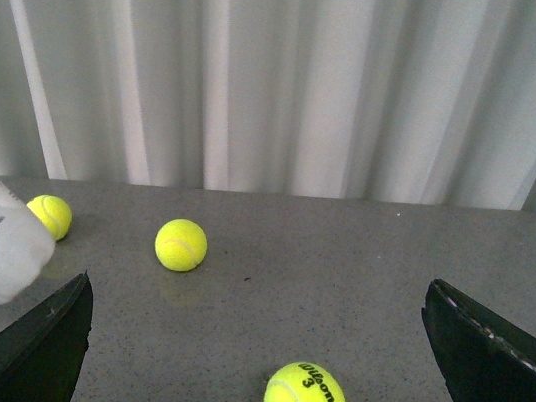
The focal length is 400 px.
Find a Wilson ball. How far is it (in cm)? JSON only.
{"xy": [304, 396], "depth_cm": 29.9}
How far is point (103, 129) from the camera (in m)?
0.71
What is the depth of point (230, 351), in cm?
41.6
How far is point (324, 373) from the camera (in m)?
0.32
